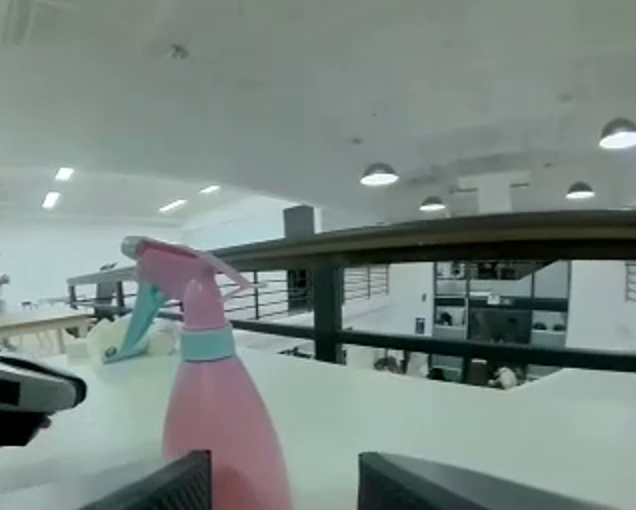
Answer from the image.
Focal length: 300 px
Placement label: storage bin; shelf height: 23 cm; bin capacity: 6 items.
Give me the direct distance from the teal collar @ (205, 341) to the point at (151, 429). Reply in plain English.
distance from the teal collar @ (205, 341) to the point at (151, 429) is roughly 10.6 inches

Depth to the point at (193, 307), please. Reply in plain English.
Measured from the camera, the point at (193, 307) is 4.8 inches away.

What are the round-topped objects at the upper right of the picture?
They are dome-shaped ceiling lamps.

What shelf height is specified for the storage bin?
23 cm

Calculate the distance from the bottle @ (227, 465) to the point at (187, 299). Reply in plain English.
The estimated distance from the point at (187, 299) to the bottle @ (227, 465) is 2.9 inches.

The bottle @ (227, 465) is how far from the camera? Reply in plain English.
Relative to the camera, the bottle @ (227, 465) sits at a depth of 3.7 inches.

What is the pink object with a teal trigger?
It is a spray bottle.

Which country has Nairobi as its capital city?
Kenya

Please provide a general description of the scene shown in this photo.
The photo shows a bright indoor space with white walls and a pale ceiling, viewed from above a white surface. A pink spray bottle stands in the foreground near the dark gripper fingers. Behind it, a dark railing overlooks a lower area, and several lamps are lit overhead.

